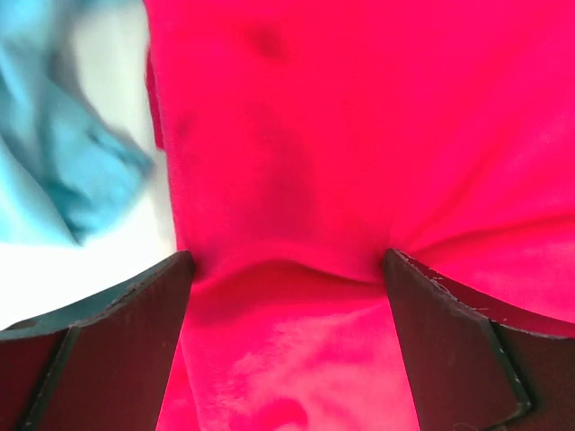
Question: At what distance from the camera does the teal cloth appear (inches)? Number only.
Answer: 5.5

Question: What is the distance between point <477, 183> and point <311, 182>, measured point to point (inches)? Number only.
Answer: 2.6

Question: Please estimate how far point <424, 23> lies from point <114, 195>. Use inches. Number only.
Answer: 5.6

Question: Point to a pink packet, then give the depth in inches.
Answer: not in this picture

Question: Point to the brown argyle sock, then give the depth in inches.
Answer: not visible

